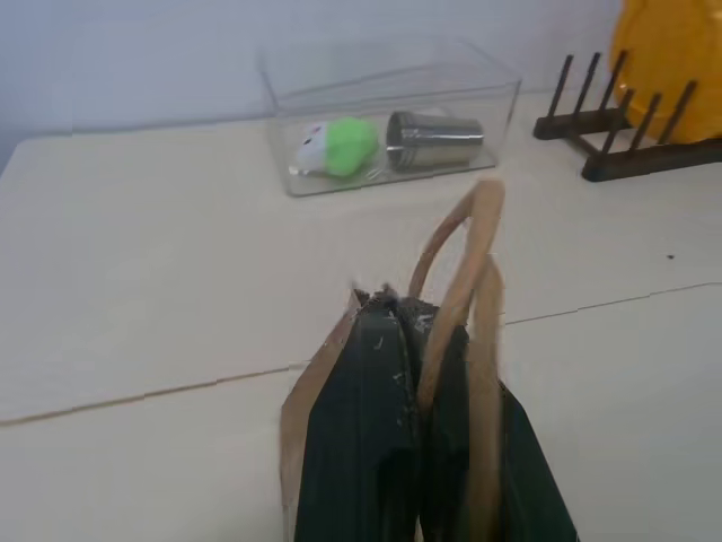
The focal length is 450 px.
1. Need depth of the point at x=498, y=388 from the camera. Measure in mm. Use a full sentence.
Seen from the camera, the point at x=498, y=388 lies at a depth of 64mm.
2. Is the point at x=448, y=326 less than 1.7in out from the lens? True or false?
False
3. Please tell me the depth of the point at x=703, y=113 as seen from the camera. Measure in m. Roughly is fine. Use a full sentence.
In this image, the depth of the point at x=703, y=113 is roughly 0.46m.
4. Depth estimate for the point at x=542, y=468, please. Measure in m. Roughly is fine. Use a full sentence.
The distance between the lens and the point at x=542, y=468 is 0.06m.
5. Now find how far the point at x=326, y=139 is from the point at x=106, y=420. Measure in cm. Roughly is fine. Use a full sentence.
The actual distance between the point at x=106, y=420 and the point at x=326, y=139 is close to 28cm.
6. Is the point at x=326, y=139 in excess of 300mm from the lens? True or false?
True
